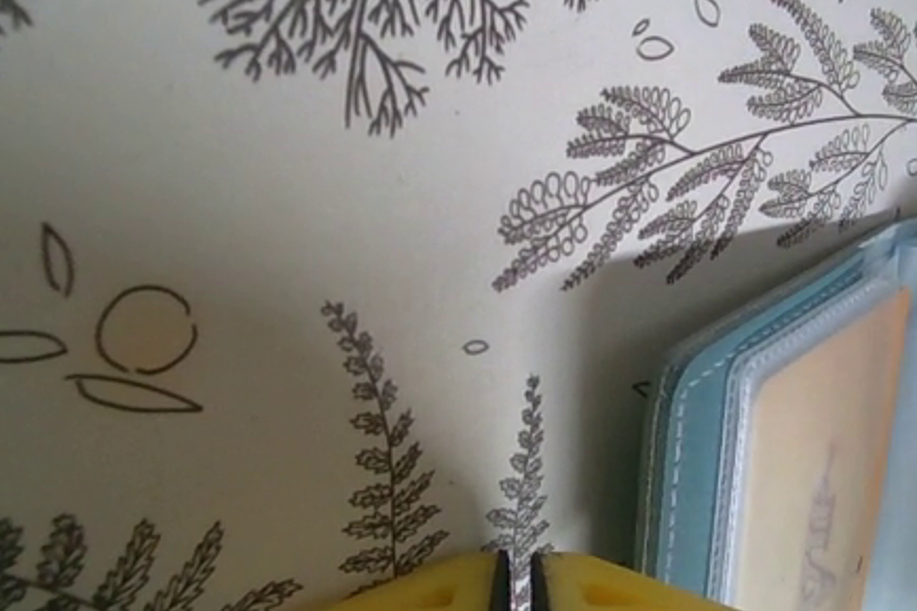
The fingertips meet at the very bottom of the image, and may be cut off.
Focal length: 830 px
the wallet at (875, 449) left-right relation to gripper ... right
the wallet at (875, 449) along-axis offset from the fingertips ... 0.042 metres
